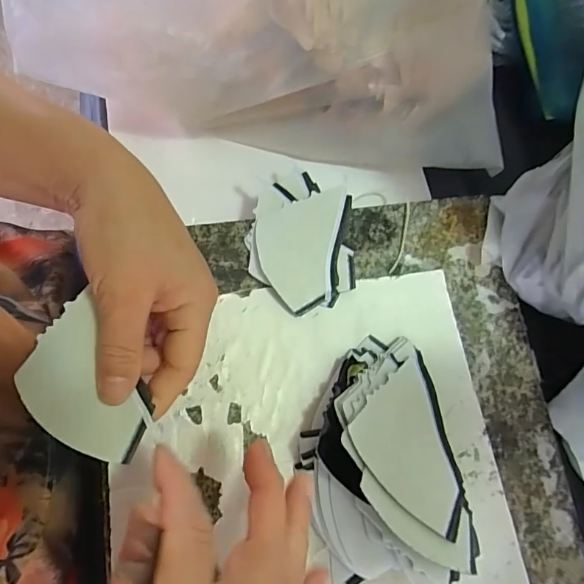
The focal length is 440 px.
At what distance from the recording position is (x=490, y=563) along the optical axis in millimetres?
284

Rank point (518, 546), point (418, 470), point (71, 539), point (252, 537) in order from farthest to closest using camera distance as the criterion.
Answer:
point (71, 539), point (518, 546), point (418, 470), point (252, 537)

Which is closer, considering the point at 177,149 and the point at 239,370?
the point at 239,370

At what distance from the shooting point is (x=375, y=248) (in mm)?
327

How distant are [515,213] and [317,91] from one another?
16.7 cm

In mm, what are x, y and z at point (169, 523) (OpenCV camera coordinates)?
(-50, 94, 176)

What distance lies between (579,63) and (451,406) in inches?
12.25

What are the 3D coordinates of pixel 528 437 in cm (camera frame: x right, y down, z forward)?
(15.7, 9.6, 30.6)

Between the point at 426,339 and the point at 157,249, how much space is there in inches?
7.81

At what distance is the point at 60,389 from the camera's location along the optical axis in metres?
0.222

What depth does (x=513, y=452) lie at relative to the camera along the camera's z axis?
0.302m

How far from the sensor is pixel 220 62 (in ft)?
0.878

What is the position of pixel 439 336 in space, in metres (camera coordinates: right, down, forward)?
(0.103, 0.031, 0.316)

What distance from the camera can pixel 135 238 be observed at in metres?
0.207

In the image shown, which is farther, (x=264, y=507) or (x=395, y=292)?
(x=395, y=292)

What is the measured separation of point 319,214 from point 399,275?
7.3 cm

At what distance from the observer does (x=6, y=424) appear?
0.293 metres

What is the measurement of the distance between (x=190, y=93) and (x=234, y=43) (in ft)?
0.164

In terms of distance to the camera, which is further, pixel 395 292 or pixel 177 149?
pixel 177 149

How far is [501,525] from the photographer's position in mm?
291

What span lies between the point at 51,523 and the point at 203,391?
0.556 feet

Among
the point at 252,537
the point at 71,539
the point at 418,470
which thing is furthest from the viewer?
the point at 71,539

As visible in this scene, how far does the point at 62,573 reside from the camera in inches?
13.01
